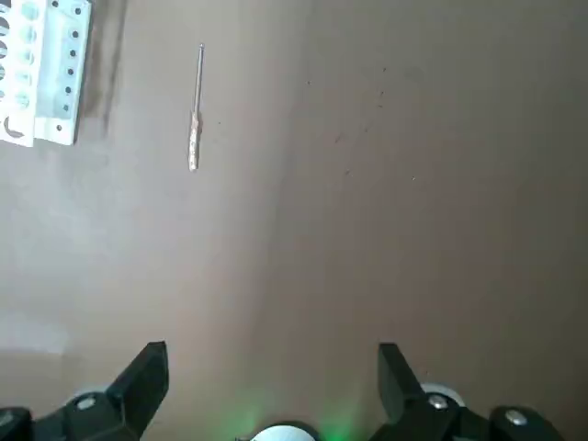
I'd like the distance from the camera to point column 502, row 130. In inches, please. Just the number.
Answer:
23
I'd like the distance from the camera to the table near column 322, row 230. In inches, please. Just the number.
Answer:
24
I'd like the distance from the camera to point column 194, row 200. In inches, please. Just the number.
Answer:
24
